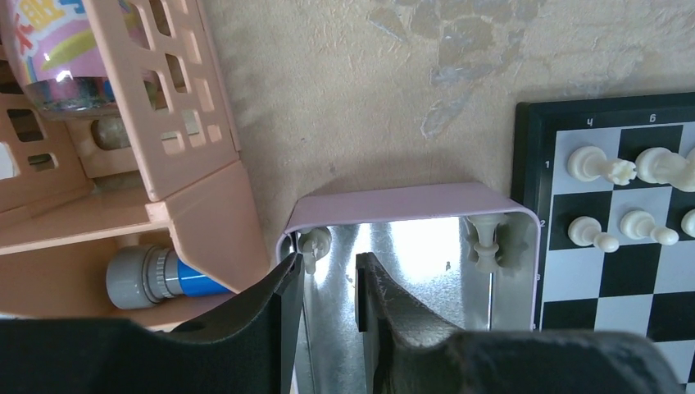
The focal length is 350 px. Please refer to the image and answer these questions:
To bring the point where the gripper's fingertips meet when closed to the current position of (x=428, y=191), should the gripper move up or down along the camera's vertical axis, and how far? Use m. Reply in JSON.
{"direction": "up", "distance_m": 0.029}

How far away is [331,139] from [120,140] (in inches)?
4.37

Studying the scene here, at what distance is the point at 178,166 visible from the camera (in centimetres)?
11.9

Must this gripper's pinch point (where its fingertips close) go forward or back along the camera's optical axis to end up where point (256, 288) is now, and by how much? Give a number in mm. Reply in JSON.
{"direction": "back", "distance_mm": 49}

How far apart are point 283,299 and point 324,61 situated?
0.420 ft

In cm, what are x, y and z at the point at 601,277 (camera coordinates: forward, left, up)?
(19.6, -13.9, -4.3)

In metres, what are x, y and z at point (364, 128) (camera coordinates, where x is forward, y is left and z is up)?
(0.186, -0.006, 0.038)

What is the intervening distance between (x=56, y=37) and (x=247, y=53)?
0.074 metres

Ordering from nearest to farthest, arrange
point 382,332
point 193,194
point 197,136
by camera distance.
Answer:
1. point 382,332
2. point 193,194
3. point 197,136

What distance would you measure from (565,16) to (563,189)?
0.087 meters

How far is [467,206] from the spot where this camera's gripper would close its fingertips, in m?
0.063

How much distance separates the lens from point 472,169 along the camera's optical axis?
194 millimetres

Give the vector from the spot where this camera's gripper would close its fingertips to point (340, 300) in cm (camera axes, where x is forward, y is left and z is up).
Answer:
(6.0, 0.0, -3.4)

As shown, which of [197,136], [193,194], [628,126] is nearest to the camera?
[193,194]

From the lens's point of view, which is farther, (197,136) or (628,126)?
(628,126)

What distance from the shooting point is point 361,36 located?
17.5 cm

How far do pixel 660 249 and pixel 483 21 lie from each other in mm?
157

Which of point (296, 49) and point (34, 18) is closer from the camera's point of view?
point (34, 18)

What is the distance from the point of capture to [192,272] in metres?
0.175

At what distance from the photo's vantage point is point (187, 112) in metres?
0.143

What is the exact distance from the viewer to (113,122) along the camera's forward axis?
0.181 meters

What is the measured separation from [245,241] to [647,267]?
21.8 centimetres

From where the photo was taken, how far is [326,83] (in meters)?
0.180

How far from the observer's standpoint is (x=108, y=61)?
0.092 metres

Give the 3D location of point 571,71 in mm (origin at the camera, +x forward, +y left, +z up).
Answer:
(182, -114, 67)

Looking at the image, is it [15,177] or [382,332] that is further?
[15,177]

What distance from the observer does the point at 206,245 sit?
125mm
